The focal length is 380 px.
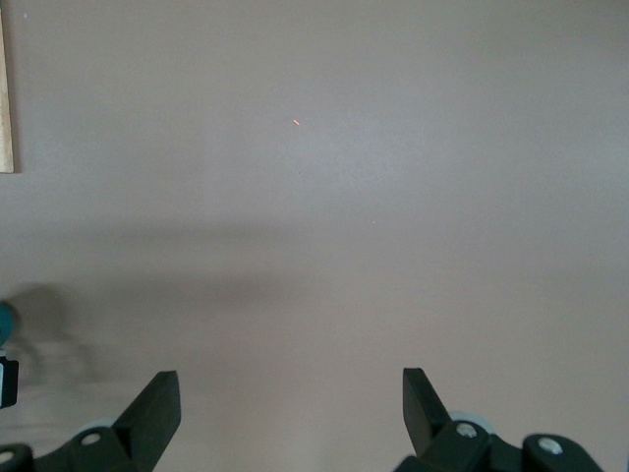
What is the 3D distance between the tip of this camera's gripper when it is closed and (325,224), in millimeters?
439

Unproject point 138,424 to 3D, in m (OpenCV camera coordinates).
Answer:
(-0.054, 0.057, 0.115)

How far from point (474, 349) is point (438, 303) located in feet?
0.349

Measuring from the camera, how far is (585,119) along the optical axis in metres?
0.600

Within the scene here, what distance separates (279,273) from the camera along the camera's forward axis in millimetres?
601

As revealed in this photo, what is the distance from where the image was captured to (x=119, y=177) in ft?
1.847

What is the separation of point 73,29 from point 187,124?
7.84 inches

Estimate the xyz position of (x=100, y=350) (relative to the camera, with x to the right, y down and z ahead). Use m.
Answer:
(-0.342, 0.179, 0.597)

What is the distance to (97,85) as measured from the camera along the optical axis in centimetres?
54.3

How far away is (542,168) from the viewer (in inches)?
23.89

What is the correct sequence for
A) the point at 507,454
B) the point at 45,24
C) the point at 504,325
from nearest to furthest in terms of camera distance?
the point at 507,454
the point at 45,24
the point at 504,325

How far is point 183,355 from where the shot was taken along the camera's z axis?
608 mm

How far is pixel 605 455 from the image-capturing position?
691mm

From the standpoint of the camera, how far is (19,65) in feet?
1.743

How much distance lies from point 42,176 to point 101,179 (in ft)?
0.276

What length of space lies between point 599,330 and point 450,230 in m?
0.329

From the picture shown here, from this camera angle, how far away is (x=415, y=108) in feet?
1.901

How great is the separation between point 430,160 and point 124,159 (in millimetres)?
464

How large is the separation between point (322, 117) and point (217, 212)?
215 mm

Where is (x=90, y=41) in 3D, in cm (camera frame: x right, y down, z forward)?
(-32.0, -27.7, 53.4)

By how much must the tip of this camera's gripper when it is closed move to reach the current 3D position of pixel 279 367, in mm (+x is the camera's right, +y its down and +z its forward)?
(-50, 153, 459)

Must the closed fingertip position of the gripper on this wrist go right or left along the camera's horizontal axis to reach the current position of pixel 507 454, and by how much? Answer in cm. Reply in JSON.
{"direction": "right", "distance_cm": 6.2}

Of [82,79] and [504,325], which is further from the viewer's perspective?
[504,325]

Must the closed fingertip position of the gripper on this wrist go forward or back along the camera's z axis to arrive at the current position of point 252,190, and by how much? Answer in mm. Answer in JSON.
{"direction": "forward", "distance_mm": 416}

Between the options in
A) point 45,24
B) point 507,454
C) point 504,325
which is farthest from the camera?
point 504,325

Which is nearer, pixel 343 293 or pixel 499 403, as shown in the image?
pixel 343 293
